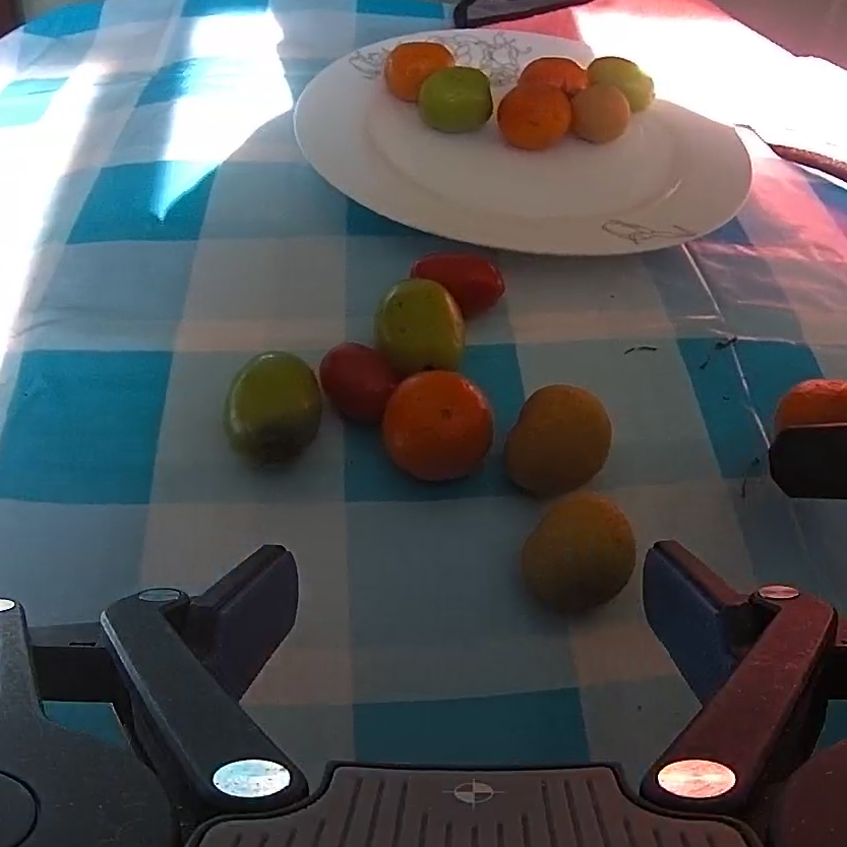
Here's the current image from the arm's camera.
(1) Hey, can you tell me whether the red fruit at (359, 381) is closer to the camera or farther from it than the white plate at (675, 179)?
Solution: Closer
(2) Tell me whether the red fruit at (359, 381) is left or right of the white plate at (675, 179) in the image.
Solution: Left
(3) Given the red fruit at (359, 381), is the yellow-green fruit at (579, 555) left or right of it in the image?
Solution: Right
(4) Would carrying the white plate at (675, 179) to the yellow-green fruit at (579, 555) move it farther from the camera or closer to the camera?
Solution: Closer
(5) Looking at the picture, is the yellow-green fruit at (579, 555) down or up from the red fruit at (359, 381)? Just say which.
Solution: Down
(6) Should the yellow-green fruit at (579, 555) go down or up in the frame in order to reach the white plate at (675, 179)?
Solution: Up
